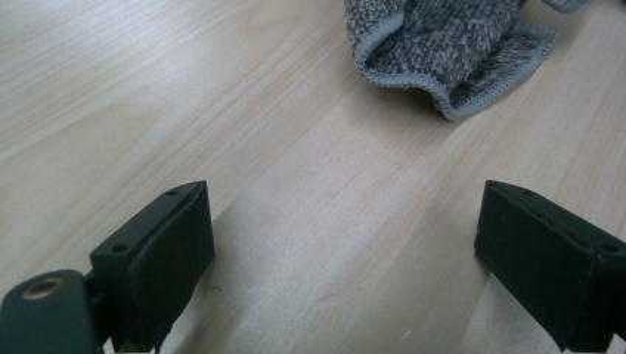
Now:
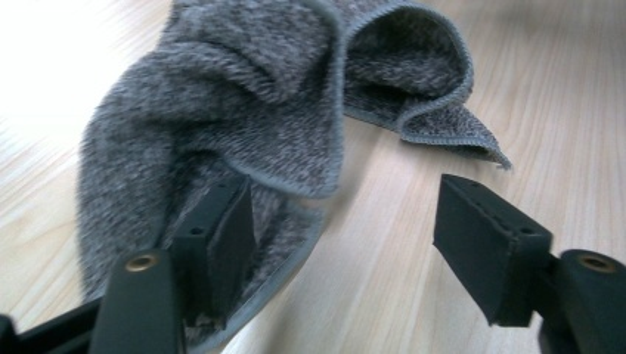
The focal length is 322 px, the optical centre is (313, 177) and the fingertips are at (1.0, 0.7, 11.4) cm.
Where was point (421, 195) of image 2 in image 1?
out of view
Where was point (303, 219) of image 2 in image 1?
[531, 39]
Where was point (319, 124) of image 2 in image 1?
out of view
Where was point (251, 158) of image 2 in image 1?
out of view
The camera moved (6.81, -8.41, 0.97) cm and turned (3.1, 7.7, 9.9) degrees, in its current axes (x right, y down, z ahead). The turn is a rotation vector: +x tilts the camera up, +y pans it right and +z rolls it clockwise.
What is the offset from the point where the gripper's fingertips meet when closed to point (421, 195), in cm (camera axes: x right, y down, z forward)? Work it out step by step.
Match in image 1: out of view, so can't triangulate
Depth: about 15.9 cm
Right of the camera = (x - centre x) * depth / focal length = (421 - 313) * 15.9 / 322 = 5.3 cm
Down from the camera = (y - centre y) * depth / focal length = (195 - 177) * 15.9 / 322 = 0.9 cm
Offset = (right, down, depth) - fingertips = (5.3, 0.9, 15.9) - (1.0, 0.7, 11.4) = (4.3, 0.2, 4.5) cm
Would closing now pinch that exact spot? no
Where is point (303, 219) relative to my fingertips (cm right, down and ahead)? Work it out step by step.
Match in image 1: (531, 39)
Lens distortion: small
With the camera's turn undone = (531, 39) rotated by (-3.1, -7.7, -9.9) degrees = (447, 40)
Parallax in y = 40 - 219 = -179 px
Pixels from centre = 40 - 177 = -137 px
Depth = (focal length * move down - pixels from centre * move ahead) / parallax = (322 * (-8.41) - (-137) * 0.97) / (-179) = (-2708.02 - (-132.89)) / (-179) = -2575.13 / (-179) = 14.4 cm
Right of the camera = (x - centre x) * depth / focal length = (303 - 313) * 14.4 / 322 = -0.4 cm
Down from the camera = (y - centre y) * depth / focal length = (219 - 177) * 14.4 / 322 = 1.9 cm
Offset = (right, down, depth) - fingertips = (-0.4, 1.9, 14.4) - (1.0, 0.7, 11.4) = (-1.4, 1.2, 3.0) cm
Would closing now pinch that exact spot? no
